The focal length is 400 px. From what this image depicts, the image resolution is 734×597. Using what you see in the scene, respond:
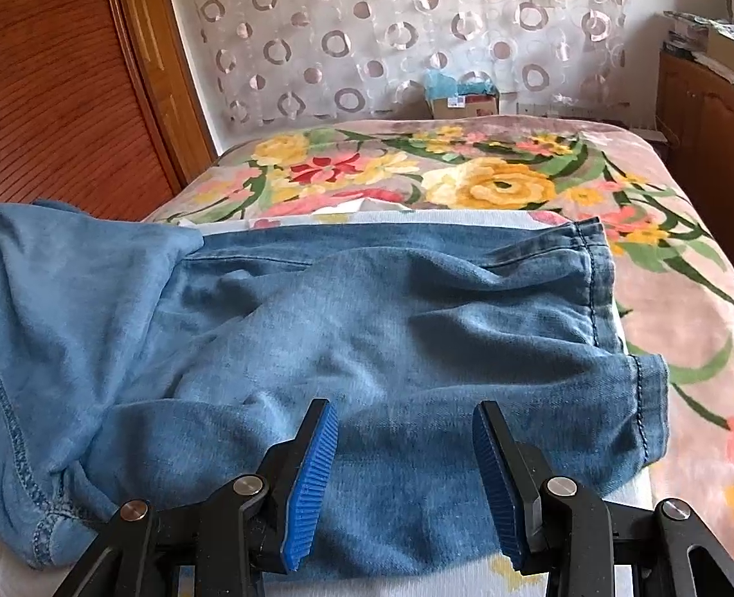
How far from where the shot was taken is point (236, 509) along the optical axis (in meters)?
0.070

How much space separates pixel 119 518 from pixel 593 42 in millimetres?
1931

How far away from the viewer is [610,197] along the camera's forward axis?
720 millimetres

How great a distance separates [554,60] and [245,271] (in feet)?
5.706

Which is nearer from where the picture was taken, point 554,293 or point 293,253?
point 554,293

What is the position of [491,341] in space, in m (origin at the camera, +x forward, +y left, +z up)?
(0.173, -0.055, -0.019)

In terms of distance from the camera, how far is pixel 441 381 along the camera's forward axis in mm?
178

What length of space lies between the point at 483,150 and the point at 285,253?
2.801 feet

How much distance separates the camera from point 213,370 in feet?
0.619

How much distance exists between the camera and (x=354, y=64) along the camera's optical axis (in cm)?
164.7

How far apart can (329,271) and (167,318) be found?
129 millimetres

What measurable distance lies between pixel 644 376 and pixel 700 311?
1.693ft

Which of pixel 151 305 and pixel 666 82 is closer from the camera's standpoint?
pixel 151 305

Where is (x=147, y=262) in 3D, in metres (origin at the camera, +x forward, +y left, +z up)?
(0.268, 0.164, 0.028)

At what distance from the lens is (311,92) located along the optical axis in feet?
5.870

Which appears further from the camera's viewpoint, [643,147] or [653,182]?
[643,147]

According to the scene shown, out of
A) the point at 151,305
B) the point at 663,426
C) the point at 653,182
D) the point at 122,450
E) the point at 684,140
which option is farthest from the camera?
the point at 684,140

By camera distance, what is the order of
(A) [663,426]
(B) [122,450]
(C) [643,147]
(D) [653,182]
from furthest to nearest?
(C) [643,147] > (D) [653,182] > (B) [122,450] > (A) [663,426]

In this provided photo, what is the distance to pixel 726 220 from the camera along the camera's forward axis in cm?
93.8

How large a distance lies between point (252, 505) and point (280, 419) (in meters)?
0.097

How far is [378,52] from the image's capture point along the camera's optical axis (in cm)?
158.9

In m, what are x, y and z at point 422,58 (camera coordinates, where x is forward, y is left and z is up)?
(1.567, -0.227, 1.082)

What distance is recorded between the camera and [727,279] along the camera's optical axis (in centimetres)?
49.3
